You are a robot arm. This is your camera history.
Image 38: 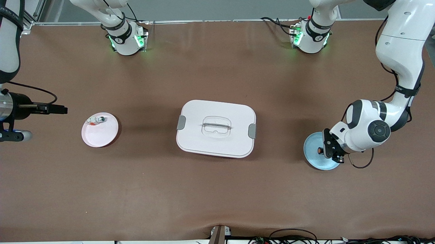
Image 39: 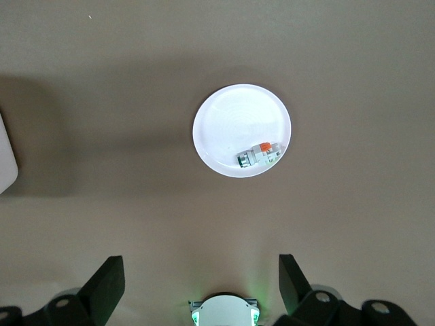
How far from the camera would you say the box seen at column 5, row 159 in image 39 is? 49.4 centimetres
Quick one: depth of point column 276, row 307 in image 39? 73.6 centimetres
